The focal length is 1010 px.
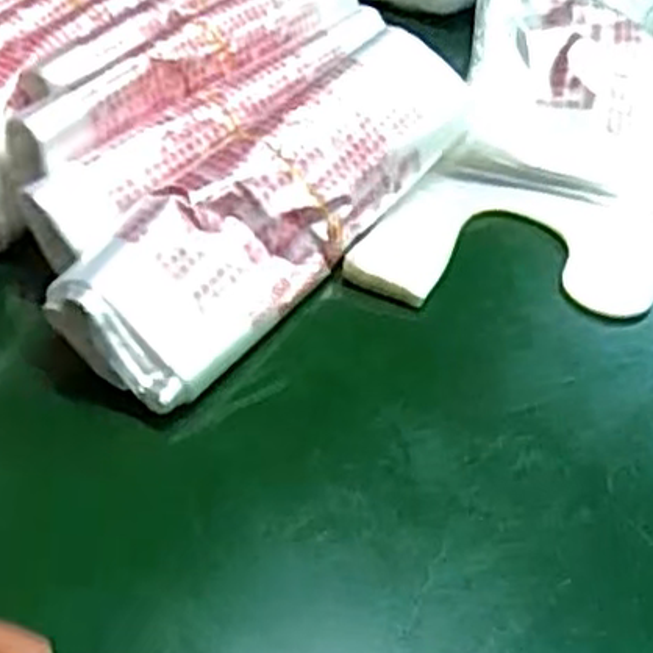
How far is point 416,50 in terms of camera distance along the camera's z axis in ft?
2.21

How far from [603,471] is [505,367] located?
0.08 m

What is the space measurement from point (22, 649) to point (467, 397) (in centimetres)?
28.3

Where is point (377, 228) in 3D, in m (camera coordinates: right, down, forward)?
(0.032, -0.061, 0.631)

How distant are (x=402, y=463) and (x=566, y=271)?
0.601ft

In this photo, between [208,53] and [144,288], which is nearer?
[144,288]

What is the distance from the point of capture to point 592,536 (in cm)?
49.0

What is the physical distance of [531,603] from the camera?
0.46 meters

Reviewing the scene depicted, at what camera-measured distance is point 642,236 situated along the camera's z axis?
0.64 meters

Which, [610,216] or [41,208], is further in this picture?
[610,216]

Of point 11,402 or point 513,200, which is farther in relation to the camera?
point 513,200

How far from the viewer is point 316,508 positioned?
49.3 centimetres

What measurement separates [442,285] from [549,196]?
11.1cm

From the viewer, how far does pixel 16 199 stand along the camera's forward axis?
585 mm

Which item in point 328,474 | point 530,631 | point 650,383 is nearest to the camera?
point 530,631

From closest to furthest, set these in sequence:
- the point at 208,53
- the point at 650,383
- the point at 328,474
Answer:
1. the point at 328,474
2. the point at 650,383
3. the point at 208,53

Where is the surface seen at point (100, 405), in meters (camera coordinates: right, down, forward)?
(-0.119, 0.042, 0.535)

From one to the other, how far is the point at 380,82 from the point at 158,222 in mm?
190

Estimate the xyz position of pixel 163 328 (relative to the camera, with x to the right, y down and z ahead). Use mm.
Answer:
(-84, 1, 522)

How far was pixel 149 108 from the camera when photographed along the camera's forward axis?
62.8cm

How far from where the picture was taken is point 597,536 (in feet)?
1.61

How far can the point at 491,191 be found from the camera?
0.67 meters

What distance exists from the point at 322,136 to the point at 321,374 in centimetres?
14.7
